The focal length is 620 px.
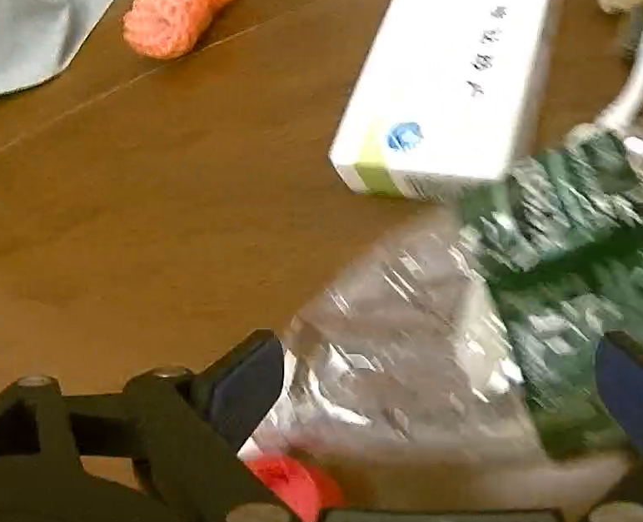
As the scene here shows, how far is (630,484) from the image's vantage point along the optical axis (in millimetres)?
64

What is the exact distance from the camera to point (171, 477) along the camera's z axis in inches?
2.95

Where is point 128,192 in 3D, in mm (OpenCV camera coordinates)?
(-103, -33, 315)

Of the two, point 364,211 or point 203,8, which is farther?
point 203,8

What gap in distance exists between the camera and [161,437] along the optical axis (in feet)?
0.274

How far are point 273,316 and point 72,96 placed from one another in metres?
0.239

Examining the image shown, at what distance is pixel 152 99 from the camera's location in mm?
339

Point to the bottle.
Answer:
[566, 278]

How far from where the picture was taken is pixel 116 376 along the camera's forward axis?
0.891ft

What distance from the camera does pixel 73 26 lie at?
40.7 centimetres

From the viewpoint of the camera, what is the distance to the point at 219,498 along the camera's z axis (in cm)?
7.0

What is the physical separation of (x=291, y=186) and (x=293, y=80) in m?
0.062

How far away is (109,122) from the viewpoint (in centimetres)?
34.9

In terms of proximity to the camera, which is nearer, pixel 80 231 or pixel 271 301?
pixel 271 301

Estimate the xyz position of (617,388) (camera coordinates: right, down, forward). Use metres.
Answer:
(0.057, 0.027, 0.109)

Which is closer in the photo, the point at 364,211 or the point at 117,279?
the point at 364,211

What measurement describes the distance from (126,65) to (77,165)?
72 mm

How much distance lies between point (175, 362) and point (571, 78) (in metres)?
0.205
